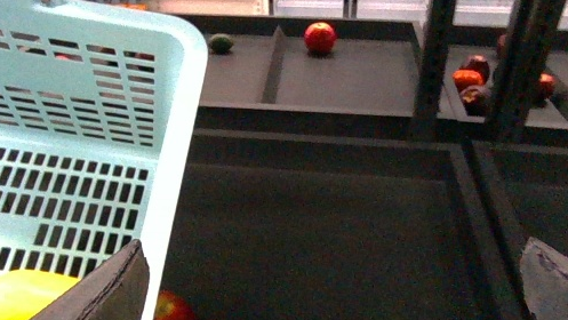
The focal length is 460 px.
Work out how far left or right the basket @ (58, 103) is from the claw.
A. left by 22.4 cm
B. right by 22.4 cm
A
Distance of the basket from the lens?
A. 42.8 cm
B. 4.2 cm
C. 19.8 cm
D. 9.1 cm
A
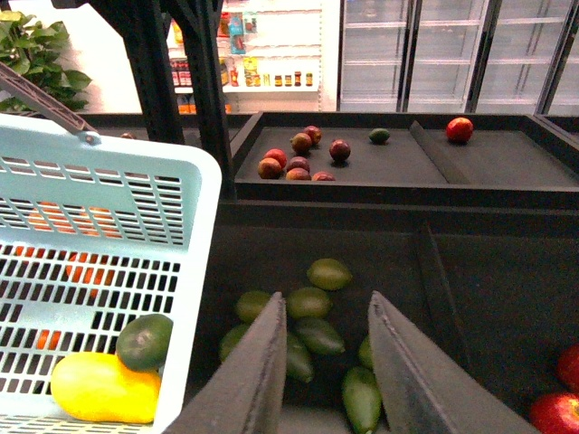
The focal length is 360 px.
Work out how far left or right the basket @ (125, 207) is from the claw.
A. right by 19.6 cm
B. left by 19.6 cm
B
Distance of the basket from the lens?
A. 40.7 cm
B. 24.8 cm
A
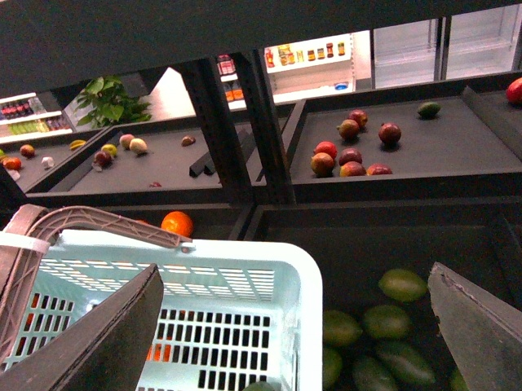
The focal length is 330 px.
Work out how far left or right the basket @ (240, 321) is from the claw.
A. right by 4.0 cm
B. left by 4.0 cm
B
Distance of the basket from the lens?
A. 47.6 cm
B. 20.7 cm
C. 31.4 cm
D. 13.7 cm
A
